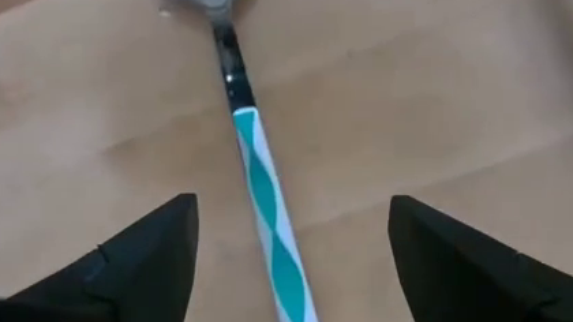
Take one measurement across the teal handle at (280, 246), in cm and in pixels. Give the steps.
Actual size ~ 1.0 cm
Edges: (263, 250), (295, 243)
Size in the image = sqrt((295 - 263)**2 + (250 - 243)**2) = 33 px
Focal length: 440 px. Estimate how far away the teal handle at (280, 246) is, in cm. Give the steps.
Depth = focal length * actual size / size in the image = 440 * 1.0 / 33 = 13.3 cm
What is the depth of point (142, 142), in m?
0.132
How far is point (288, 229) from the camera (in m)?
0.135
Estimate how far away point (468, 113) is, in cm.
12.7
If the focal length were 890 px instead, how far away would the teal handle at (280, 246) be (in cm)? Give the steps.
Depth = focal length * actual size / size in the image = 890 * 1.0 / 33 = 27.0 cm
